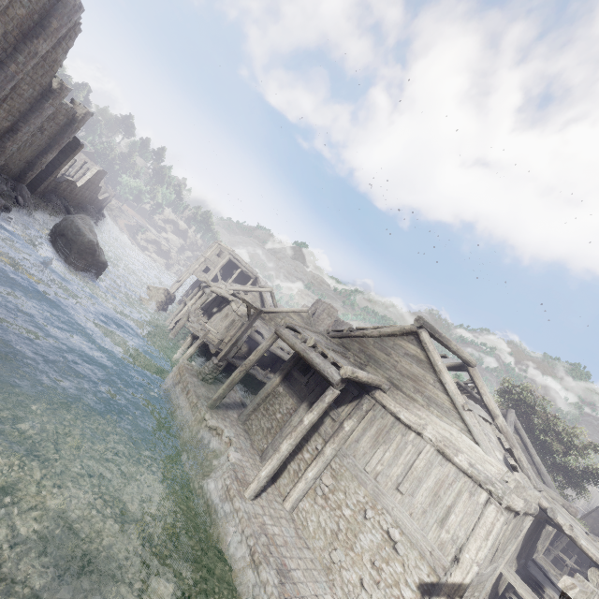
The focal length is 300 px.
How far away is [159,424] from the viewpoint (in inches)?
488

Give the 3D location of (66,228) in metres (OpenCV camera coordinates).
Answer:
(-18.13, -5.51, 23.34)

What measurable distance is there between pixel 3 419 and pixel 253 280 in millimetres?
34617

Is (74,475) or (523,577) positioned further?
(523,577)

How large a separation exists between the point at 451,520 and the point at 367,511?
2451mm

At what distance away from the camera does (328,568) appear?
931 centimetres

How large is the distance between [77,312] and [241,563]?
15.3 metres

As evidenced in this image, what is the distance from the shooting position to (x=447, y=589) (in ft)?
24.5

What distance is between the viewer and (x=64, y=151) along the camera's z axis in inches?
1213

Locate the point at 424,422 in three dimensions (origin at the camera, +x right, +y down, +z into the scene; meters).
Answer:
(4.16, 4.10, 9.97)

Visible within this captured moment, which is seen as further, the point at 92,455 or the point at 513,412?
the point at 513,412

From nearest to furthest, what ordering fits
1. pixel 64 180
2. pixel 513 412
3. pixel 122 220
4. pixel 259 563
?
pixel 259 563, pixel 513 412, pixel 64 180, pixel 122 220

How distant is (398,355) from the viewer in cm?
1187

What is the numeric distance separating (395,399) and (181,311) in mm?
24512

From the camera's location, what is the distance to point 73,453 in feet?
27.3

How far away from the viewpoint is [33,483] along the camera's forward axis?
6.86 m

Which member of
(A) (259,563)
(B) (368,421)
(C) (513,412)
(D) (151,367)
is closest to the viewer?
(A) (259,563)

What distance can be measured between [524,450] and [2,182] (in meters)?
41.9

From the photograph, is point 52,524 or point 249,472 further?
point 249,472

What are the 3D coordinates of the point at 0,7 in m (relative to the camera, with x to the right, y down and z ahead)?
(-14.88, -14.56, 14.91)

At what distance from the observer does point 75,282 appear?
2083cm

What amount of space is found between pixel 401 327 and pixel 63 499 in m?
11.4

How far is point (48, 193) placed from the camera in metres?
34.3
